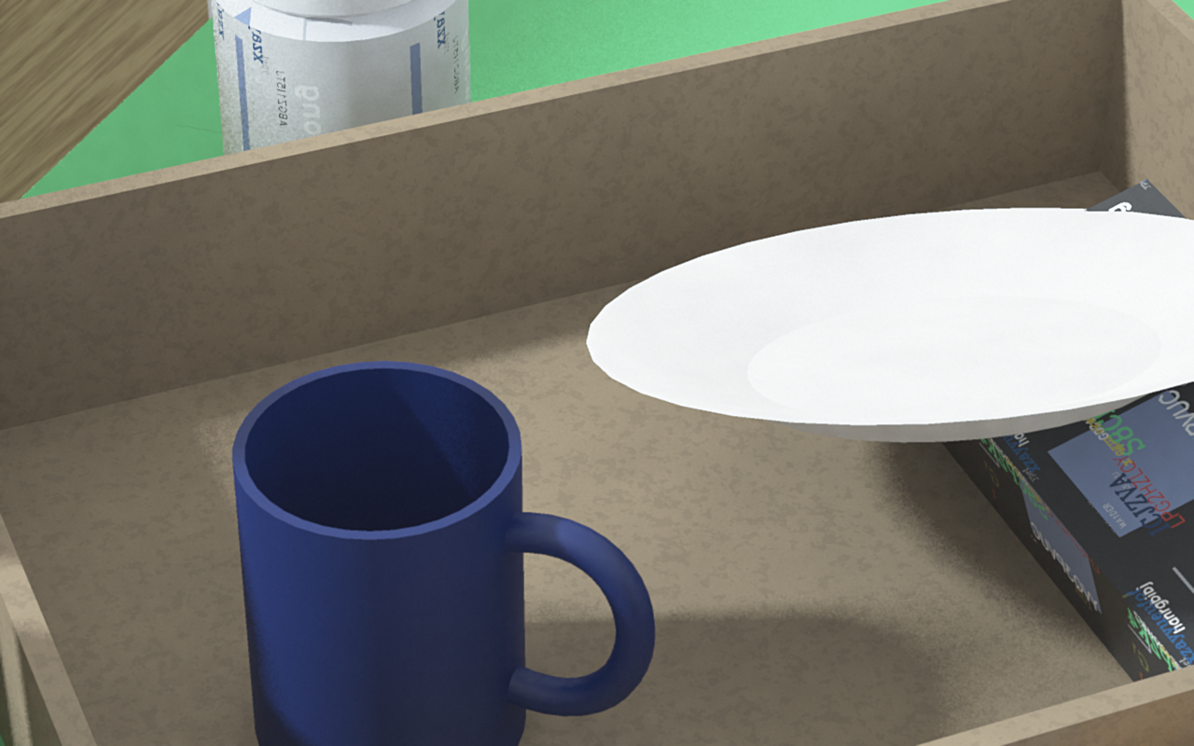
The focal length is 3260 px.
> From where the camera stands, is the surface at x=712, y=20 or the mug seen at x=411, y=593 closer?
the mug seen at x=411, y=593
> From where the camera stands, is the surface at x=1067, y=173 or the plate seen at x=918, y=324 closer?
the plate seen at x=918, y=324
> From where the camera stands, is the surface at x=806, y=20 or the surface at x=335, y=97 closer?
the surface at x=335, y=97
